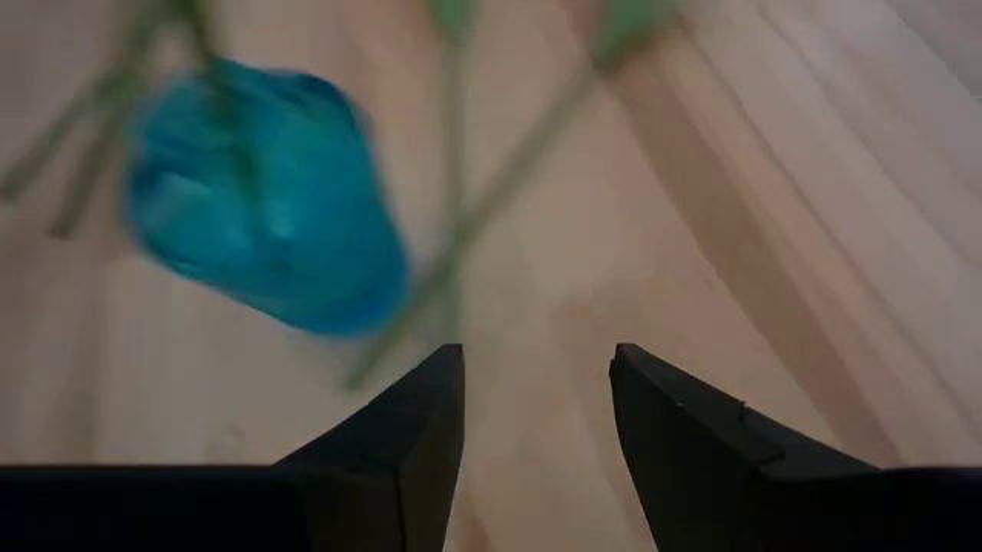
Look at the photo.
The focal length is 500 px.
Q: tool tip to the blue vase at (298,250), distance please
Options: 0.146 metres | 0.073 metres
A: 0.073 metres
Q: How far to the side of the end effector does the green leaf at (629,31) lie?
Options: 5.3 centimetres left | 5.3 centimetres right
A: 5.3 centimetres right
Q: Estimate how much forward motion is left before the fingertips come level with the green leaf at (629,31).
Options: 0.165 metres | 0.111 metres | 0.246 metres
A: 0.165 metres
